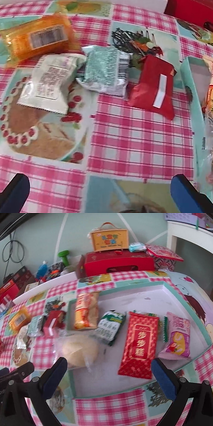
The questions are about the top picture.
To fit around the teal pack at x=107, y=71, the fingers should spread 5.1 cm.
